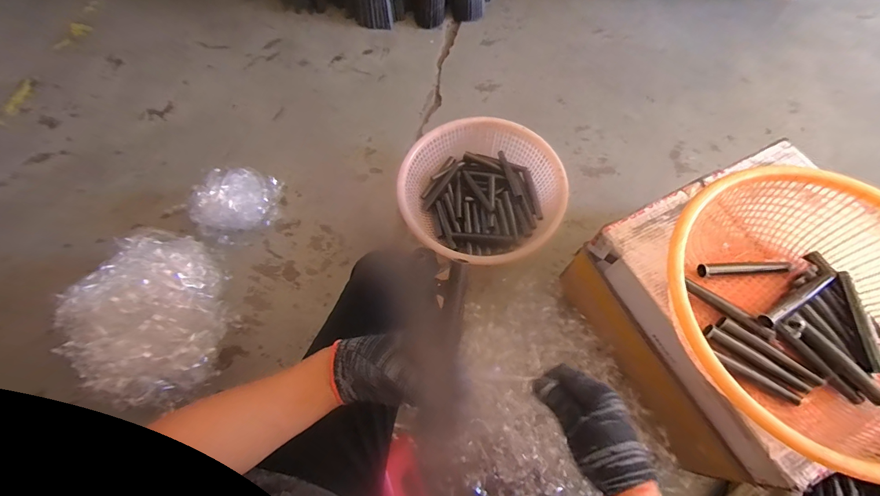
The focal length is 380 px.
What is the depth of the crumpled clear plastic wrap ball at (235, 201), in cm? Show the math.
Opposite edges: (188, 205), (279, 205)
Physical size ≈ 23.5 cm
Size in the image = 279 - 188 = 91 px
Distance from the camera = focal length · physical size / size in the image = 380 · 23.5 / 91 = 98.1 cm
